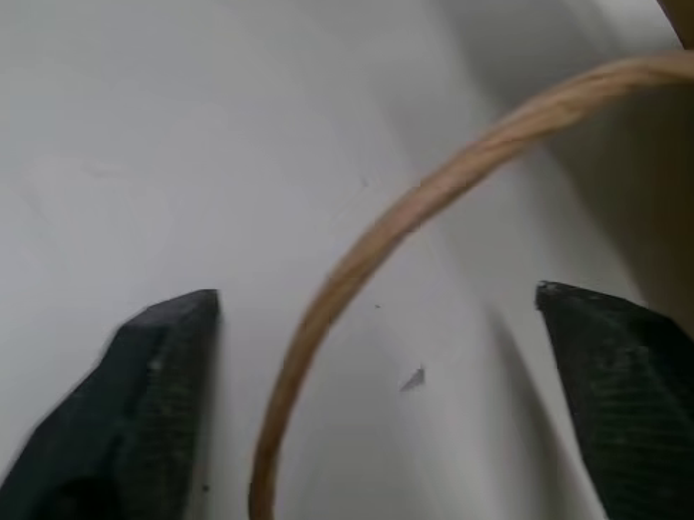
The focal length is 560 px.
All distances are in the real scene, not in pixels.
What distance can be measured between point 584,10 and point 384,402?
0.134 metres

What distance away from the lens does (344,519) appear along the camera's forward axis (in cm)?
9.3

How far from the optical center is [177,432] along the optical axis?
0.075 meters

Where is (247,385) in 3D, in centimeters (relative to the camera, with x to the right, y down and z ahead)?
(-1.7, 2.1, 9.6)

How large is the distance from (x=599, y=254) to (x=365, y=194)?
5.7 centimetres

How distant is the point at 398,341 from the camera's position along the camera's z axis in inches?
4.25

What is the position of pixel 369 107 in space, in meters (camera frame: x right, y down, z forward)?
(0.005, -0.035, 0.129)

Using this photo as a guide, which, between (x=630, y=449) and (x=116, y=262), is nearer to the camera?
(x=630, y=449)

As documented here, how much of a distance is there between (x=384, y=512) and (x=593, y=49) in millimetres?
135

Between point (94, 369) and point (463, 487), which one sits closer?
point (94, 369)

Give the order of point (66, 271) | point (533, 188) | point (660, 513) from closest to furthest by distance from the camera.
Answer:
point (660, 513)
point (66, 271)
point (533, 188)

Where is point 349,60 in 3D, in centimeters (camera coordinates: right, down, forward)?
(0.1, -4.8, 13.4)

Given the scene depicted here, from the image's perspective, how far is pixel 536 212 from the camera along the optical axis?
0.423ft

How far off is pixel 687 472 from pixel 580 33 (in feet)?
0.443

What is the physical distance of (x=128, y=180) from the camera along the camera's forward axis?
0.350 feet

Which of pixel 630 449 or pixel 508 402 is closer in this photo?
pixel 630 449

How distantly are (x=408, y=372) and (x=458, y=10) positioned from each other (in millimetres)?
102

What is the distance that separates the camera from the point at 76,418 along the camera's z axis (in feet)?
0.207

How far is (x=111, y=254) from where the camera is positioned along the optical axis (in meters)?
0.101

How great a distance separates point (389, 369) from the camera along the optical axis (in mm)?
105

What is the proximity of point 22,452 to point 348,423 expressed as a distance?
2.10 inches

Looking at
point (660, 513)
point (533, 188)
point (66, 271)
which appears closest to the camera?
point (660, 513)

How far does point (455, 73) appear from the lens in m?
0.142
